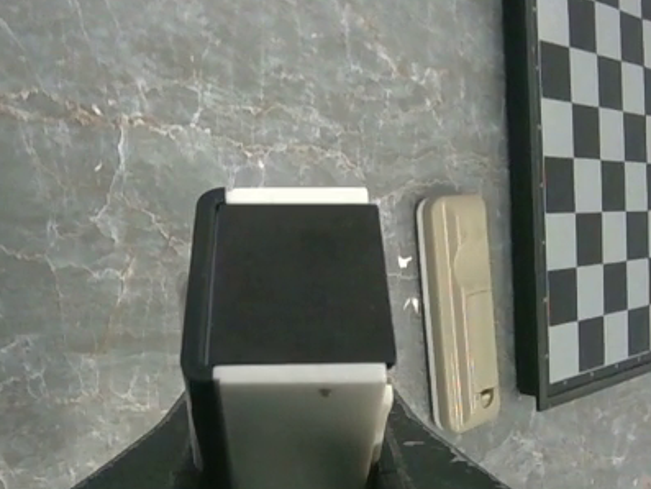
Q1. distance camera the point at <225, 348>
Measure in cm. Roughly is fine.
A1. Around 8 centimetres

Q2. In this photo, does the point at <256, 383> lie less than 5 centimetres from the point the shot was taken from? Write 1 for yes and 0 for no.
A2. 0

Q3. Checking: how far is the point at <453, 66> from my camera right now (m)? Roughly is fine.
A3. Around 0.42 metres

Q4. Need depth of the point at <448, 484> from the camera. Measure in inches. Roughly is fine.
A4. Around 3 inches

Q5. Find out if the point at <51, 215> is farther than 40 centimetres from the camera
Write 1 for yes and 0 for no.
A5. 0

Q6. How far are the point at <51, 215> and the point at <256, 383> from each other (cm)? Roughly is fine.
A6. Around 21 centimetres

